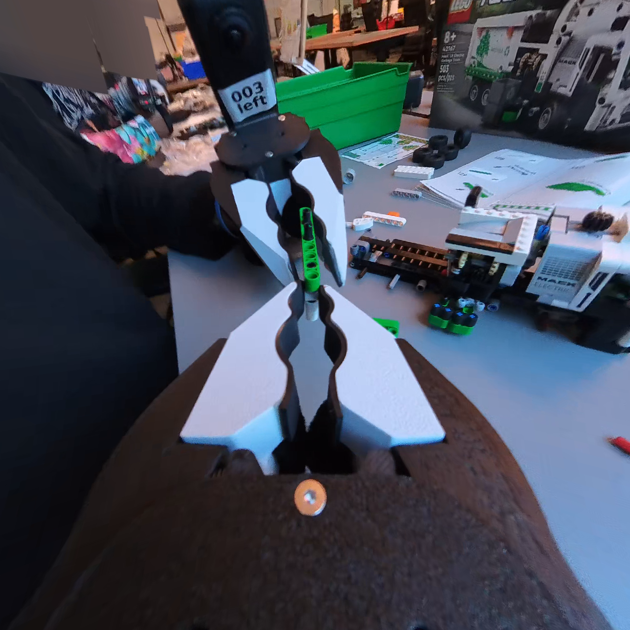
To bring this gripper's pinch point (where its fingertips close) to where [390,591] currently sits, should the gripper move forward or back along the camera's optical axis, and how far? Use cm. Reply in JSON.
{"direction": "back", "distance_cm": 11.3}

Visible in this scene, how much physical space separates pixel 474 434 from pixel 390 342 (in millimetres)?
37

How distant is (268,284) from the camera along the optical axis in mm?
279

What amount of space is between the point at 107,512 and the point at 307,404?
0.140m

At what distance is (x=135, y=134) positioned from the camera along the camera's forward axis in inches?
32.00

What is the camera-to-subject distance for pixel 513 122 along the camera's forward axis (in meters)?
0.426

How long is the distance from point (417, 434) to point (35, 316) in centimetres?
22.2

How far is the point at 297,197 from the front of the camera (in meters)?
0.192

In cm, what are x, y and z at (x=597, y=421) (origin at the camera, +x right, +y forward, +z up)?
(16.0, 15.0, -6.0)

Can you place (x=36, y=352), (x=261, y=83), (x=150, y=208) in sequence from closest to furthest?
(x=36, y=352) → (x=261, y=83) → (x=150, y=208)

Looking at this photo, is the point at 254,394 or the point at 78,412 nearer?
the point at 254,394

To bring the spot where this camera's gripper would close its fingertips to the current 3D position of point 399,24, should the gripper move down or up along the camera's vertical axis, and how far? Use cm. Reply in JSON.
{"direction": "up", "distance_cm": 443.1}

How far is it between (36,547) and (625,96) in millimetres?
681

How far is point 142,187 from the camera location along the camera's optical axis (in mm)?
321

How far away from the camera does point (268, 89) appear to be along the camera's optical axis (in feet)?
0.630

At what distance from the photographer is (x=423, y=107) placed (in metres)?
0.640

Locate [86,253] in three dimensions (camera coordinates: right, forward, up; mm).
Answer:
(-193, 223, 52)

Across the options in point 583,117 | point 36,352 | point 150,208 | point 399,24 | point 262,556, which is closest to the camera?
point 262,556

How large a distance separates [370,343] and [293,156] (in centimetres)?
16.8

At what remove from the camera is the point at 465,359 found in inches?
7.41

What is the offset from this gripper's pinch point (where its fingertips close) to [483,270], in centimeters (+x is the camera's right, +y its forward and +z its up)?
(11.9, 3.4, 1.6)

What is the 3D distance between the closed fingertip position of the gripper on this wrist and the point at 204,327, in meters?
0.146

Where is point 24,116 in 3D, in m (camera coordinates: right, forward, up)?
(-0.270, 0.246, 0.185)

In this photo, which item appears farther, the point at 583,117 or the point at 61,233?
the point at 583,117

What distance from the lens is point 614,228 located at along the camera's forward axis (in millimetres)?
161
